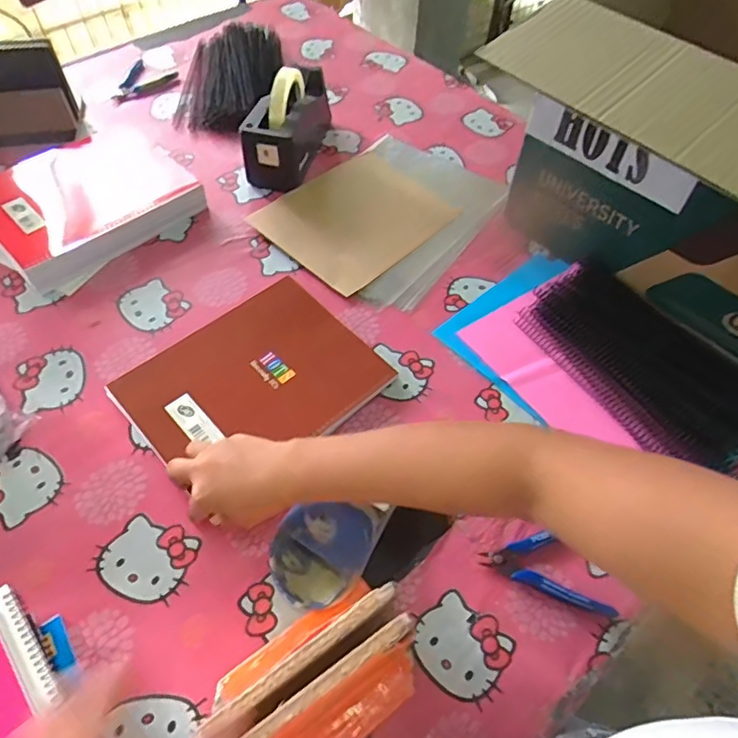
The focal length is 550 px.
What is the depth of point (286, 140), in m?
0.771
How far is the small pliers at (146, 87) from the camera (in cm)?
96.8
